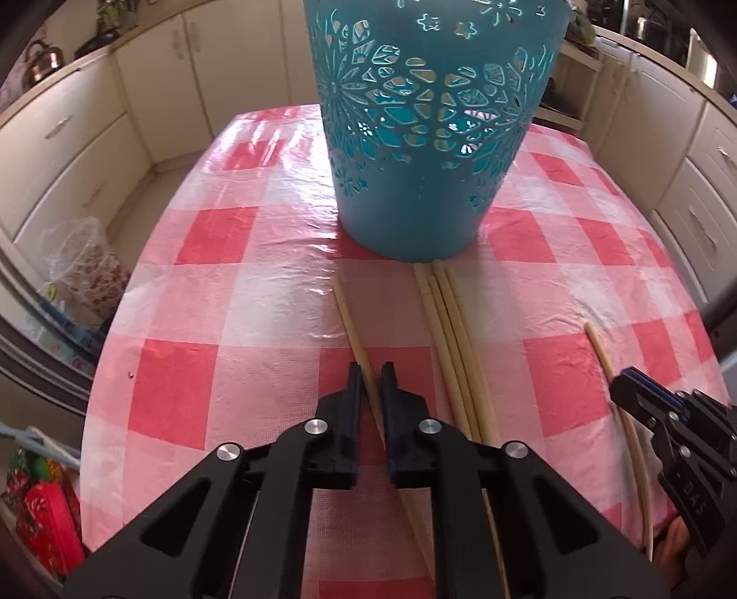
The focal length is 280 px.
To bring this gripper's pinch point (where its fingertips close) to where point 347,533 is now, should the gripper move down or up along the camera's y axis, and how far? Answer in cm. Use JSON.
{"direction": "down", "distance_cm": 6.4}

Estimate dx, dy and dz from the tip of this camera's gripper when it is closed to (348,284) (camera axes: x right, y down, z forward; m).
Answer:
(-0.010, -0.043, 0.030)

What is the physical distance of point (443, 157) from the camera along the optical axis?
0.103 m

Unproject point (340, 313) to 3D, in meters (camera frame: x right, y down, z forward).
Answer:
(-0.014, 0.007, 0.151)

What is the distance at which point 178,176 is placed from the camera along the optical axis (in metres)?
1.001

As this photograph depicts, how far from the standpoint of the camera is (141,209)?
896 millimetres

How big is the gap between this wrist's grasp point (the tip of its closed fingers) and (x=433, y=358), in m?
0.034

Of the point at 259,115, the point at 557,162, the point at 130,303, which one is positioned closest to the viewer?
the point at 130,303

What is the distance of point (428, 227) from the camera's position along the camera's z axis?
0.471ft

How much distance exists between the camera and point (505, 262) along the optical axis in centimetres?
17.3

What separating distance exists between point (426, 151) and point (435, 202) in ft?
0.097

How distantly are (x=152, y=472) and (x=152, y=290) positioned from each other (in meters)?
0.117

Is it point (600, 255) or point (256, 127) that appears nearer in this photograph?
point (600, 255)

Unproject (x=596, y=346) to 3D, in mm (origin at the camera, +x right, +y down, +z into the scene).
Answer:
(148, 30, 137)

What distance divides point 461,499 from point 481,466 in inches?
0.76

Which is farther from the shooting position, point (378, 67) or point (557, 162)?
point (557, 162)

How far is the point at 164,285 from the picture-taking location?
15.5cm

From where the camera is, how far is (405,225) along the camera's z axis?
0.144 m

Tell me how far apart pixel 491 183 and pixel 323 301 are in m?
0.109

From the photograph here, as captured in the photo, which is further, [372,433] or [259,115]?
[259,115]

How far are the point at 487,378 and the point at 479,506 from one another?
92 mm

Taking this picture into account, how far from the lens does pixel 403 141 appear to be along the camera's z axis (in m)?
0.100

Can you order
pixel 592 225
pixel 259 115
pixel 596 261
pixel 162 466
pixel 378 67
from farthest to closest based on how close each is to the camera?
pixel 259 115, pixel 592 225, pixel 596 261, pixel 162 466, pixel 378 67

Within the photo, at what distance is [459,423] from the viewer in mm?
118

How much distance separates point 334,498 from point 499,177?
170mm

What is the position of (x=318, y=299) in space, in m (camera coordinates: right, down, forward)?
(-0.026, 0.000, 0.155)

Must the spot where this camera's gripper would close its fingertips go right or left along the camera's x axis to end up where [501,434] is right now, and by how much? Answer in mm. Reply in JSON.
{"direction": "right", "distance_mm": 65}
